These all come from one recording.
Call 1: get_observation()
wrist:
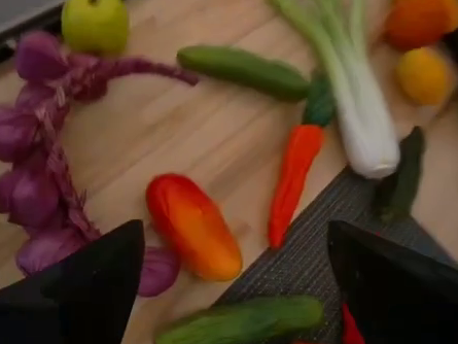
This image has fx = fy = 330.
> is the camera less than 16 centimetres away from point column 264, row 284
no
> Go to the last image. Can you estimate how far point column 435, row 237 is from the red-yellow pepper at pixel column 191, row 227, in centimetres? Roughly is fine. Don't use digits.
thirty-two centimetres
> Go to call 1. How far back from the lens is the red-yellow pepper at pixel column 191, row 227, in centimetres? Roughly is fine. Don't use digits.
twenty-nine centimetres
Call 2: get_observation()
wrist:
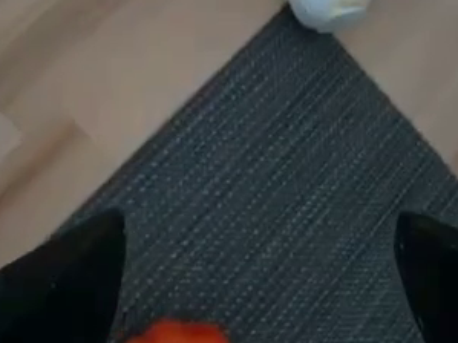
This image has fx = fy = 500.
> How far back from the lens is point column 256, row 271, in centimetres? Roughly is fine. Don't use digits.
thirty-two centimetres
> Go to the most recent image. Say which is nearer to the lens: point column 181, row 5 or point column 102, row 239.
point column 102, row 239
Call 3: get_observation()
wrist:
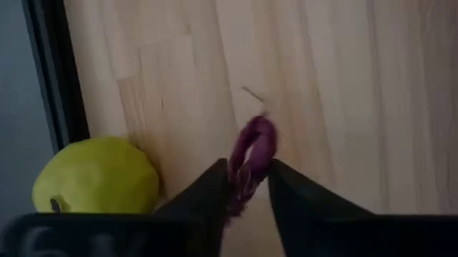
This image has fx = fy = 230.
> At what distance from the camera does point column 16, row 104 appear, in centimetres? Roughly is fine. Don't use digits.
twenty-one centimetres
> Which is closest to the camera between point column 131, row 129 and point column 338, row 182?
point column 338, row 182
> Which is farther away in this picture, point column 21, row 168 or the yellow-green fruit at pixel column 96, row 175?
point column 21, row 168
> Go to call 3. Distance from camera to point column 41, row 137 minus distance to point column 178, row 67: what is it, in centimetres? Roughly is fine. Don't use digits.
four centimetres
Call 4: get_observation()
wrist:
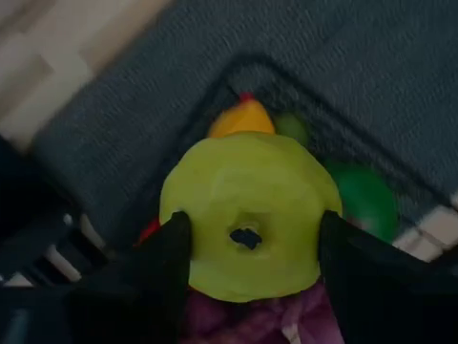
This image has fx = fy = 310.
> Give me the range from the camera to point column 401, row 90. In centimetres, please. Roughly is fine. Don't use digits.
thirty-two centimetres
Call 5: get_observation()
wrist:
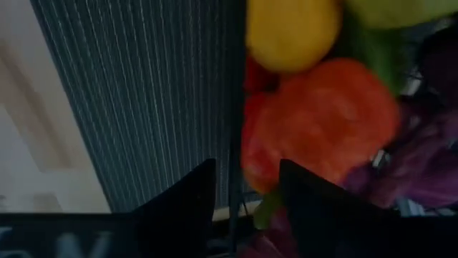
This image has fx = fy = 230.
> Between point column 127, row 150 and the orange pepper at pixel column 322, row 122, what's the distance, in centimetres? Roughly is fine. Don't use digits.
nineteen centimetres
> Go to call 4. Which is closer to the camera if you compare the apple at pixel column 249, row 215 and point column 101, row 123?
the apple at pixel column 249, row 215
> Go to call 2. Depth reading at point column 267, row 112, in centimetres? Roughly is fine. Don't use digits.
thirty-three centimetres
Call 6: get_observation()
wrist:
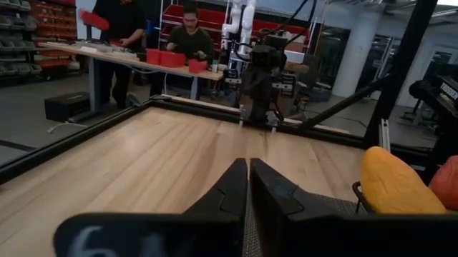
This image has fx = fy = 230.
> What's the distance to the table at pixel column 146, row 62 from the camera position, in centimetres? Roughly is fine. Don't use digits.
two hundred twenty-six centimetres
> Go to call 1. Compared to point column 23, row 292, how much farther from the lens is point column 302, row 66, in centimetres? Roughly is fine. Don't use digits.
forty centimetres
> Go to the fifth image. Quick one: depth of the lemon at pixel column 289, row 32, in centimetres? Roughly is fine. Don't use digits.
thirteen centimetres
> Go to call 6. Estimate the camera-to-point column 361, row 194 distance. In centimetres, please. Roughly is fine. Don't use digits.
twenty-four centimetres
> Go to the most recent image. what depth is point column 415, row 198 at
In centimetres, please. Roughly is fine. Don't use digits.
nineteen centimetres
